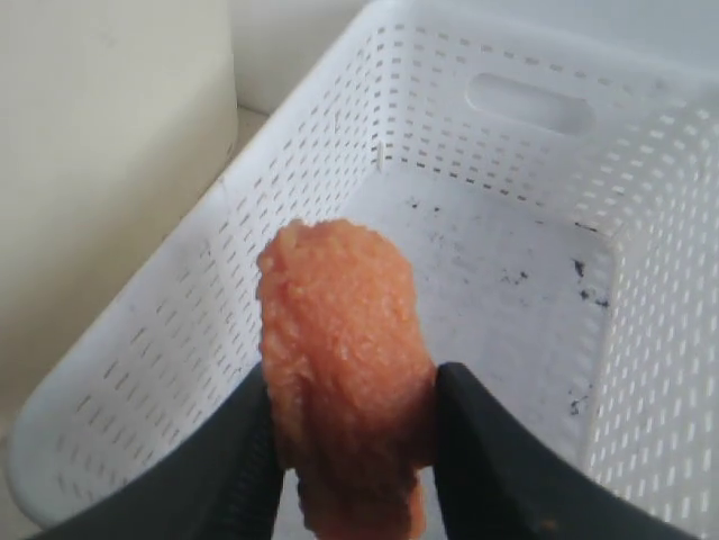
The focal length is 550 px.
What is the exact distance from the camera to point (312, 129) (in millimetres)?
202

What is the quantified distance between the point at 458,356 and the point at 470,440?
0.14 meters

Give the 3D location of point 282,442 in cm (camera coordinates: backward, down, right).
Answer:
(-10.0, 3.5, -1.3)

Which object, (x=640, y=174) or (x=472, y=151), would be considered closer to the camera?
(x=640, y=174)

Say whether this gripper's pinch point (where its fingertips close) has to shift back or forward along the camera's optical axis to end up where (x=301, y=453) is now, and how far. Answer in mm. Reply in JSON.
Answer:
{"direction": "back", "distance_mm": 21}

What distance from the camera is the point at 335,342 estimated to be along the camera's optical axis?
0.314 ft

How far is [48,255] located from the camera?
0.17 m

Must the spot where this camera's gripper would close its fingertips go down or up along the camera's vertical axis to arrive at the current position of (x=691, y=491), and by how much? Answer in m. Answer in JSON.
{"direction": "down", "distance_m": 0.023}

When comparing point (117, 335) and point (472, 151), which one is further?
point (472, 151)

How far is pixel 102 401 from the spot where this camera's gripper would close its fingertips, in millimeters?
67

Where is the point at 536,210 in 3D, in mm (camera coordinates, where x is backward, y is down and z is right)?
(-269, -18, 87)

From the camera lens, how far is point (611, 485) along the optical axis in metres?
0.17

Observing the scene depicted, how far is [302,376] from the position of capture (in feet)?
0.32

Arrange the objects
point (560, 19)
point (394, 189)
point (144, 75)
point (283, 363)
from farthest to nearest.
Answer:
point (394, 189) → point (560, 19) → point (144, 75) → point (283, 363)

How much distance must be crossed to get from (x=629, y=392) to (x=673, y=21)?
13.1 centimetres

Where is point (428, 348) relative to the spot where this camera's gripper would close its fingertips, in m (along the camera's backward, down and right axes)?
(-0.104, 0.007, 0.027)

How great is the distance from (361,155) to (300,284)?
0.17 meters

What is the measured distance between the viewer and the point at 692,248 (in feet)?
0.60

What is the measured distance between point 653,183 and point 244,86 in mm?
207

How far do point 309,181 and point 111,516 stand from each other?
162 millimetres

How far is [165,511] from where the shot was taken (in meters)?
0.07

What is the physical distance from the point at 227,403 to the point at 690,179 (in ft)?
0.63

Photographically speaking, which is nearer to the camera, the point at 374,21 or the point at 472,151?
the point at 374,21

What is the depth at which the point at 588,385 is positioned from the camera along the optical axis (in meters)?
0.22

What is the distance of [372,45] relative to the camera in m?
0.23

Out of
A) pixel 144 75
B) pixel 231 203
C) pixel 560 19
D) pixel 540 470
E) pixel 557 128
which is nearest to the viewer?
pixel 540 470

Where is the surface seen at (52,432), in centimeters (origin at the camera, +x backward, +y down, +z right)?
(-12.2, 4.0, -6.7)
